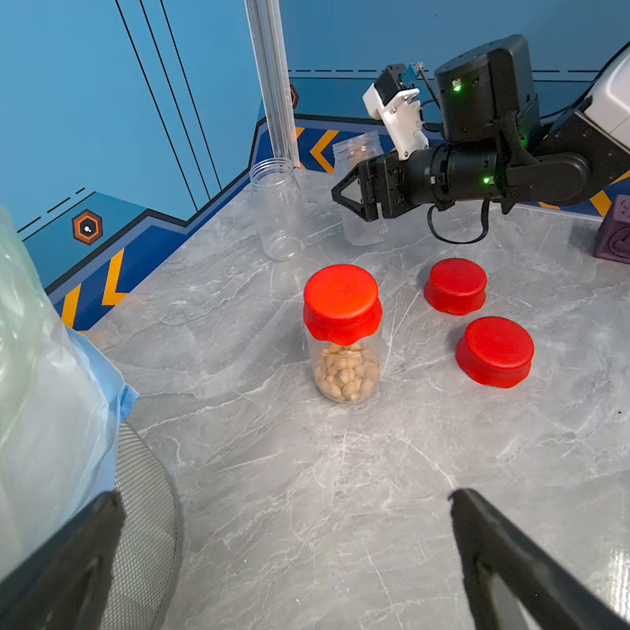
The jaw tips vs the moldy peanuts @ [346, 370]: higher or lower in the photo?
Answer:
lower
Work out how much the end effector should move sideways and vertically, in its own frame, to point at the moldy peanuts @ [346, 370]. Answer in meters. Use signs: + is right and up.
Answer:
0.055, -0.115
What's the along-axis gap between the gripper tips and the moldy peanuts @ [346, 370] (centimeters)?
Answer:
21.6
